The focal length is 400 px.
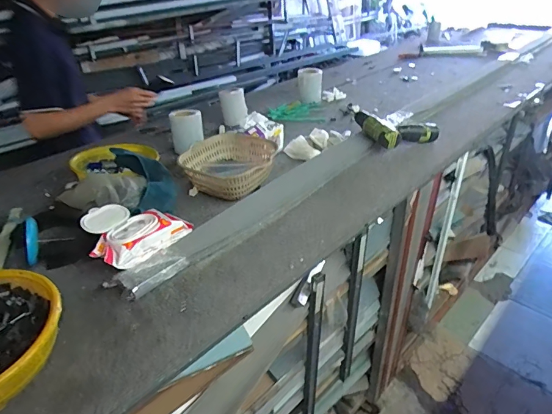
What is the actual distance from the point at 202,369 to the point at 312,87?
1112 mm

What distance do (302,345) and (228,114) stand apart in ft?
2.612

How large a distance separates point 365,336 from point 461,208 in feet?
2.138

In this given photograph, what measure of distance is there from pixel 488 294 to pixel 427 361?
56.9 centimetres

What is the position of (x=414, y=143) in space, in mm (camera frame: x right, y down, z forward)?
(377, -172, 1100)

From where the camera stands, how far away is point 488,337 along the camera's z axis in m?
1.838

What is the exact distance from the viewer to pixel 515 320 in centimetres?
192.4

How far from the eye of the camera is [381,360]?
138.5 centimetres

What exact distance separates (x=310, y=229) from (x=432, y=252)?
32.32 inches

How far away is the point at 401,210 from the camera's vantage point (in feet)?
3.402

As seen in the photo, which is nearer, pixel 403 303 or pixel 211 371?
pixel 211 371

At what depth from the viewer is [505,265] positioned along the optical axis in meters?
2.250

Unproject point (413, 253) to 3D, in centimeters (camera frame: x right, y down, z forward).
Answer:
(40.1, 13.6, 117.6)

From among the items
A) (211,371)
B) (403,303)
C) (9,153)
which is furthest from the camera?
(9,153)

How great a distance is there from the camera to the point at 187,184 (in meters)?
0.964

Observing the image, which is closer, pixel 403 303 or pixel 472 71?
pixel 403 303

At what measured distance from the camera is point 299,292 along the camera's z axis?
2.793 ft

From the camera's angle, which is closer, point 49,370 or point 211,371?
point 49,370

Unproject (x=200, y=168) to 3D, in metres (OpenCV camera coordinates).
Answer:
(-0.181, -0.093, 0.969)

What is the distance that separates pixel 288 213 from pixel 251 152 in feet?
0.783

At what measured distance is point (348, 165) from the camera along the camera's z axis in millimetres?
1012

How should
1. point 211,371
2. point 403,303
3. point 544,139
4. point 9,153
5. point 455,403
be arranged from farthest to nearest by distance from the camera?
point 544,139 → point 455,403 → point 9,153 → point 403,303 → point 211,371

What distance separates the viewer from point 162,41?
265.8 centimetres
